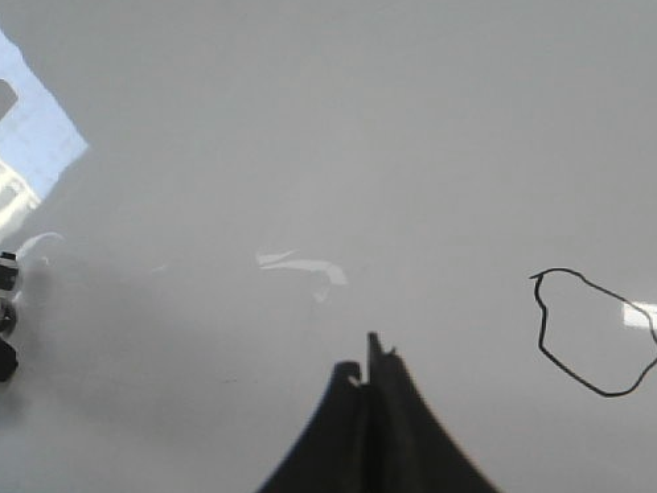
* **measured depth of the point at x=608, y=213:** 40.8 centimetres
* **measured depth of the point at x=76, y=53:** 66.2 centimetres
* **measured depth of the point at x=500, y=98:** 45.5 centimetres
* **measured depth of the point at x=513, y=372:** 41.9 centimetres
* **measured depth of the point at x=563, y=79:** 43.6 centimetres
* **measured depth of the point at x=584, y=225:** 41.3 centimetres
